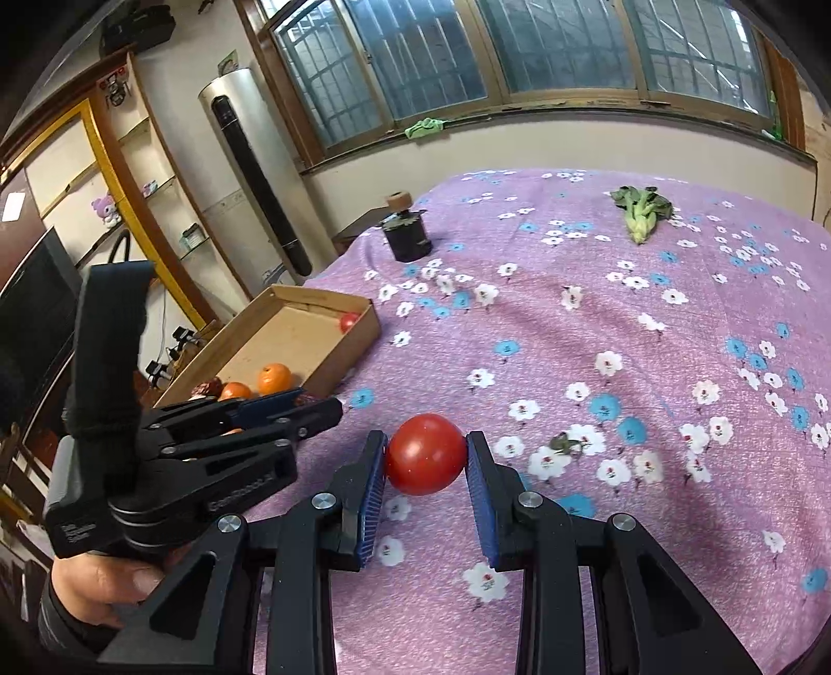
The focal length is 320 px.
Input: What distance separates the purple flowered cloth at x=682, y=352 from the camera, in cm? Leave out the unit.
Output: 17.0
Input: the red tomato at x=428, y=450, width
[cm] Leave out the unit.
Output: 2.7
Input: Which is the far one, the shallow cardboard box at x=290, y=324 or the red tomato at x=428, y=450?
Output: shallow cardboard box
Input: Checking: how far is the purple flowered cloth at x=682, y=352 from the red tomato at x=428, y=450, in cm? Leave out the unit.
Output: 19.3
